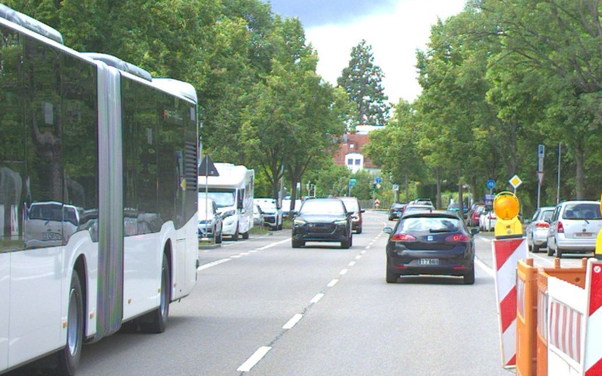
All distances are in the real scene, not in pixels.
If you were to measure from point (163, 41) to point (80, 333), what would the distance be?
33404 mm

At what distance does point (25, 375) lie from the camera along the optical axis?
14375 mm

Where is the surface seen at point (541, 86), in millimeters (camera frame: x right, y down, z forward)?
(8572, -3604, 70682)

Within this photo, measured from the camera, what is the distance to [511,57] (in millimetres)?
78463

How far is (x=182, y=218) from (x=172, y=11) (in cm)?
2597

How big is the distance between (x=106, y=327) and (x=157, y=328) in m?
5.44

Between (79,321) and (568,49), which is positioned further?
(568,49)

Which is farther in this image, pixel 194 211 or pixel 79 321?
pixel 194 211

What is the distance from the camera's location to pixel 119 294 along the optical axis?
18.5 meters

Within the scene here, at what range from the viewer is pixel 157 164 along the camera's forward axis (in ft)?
69.0

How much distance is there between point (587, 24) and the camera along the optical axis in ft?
234

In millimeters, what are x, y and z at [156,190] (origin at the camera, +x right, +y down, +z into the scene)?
(-1525, 29, 21103)

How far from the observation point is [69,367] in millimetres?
17350

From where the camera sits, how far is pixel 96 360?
1763cm

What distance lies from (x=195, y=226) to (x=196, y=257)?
41cm

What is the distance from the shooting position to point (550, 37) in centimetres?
6913

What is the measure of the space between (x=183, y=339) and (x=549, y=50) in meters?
49.1

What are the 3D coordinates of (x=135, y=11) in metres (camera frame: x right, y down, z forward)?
(-4.13, -4.39, 49.94)

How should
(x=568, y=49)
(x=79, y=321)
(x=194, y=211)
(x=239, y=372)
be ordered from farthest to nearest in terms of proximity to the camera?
1. (x=568, y=49)
2. (x=194, y=211)
3. (x=239, y=372)
4. (x=79, y=321)

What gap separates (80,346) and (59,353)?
2.47 ft

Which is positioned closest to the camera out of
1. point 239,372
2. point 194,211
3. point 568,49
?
point 239,372

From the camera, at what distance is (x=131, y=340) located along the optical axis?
2204cm
